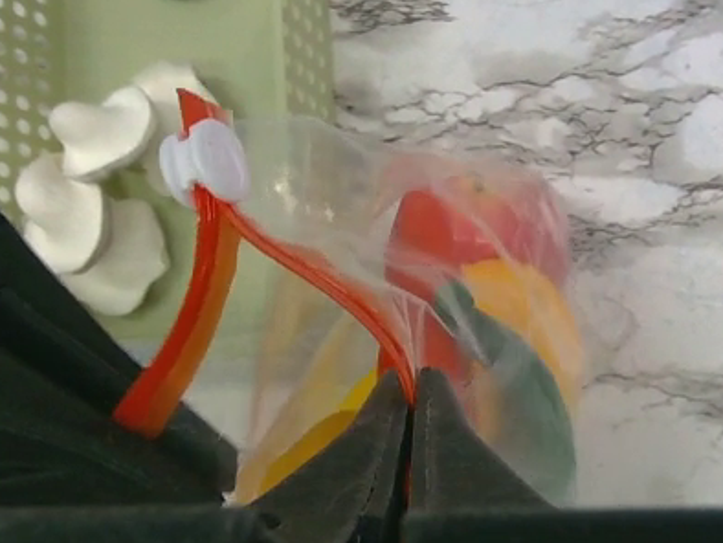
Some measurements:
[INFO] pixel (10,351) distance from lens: 5.9 in
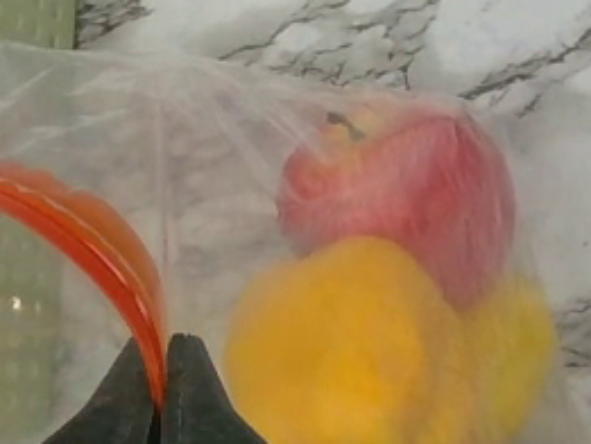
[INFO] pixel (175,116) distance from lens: 16.9 in
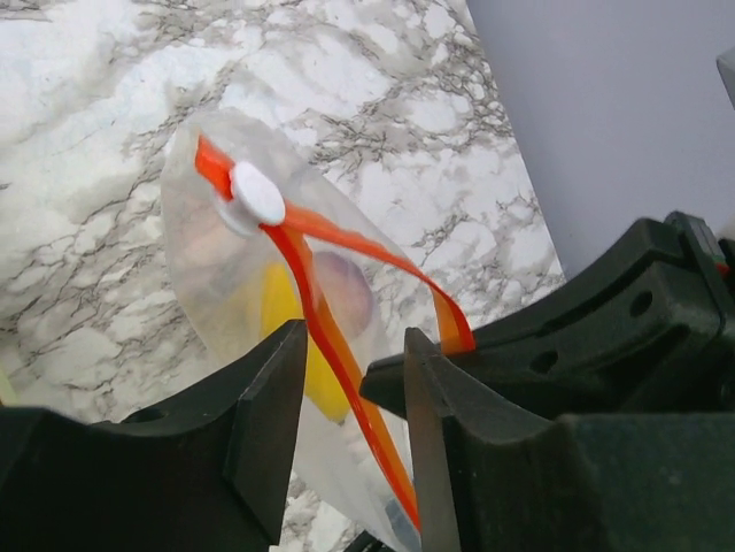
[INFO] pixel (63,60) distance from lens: 12.1 in
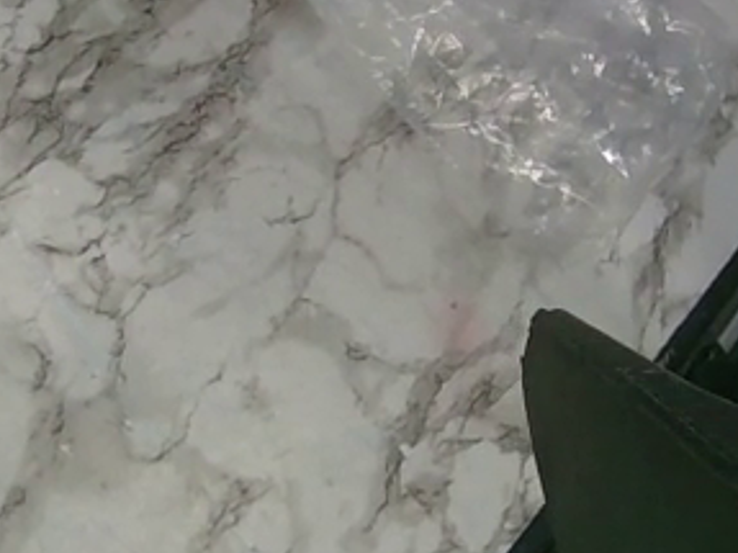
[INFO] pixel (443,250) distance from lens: 20.9 in
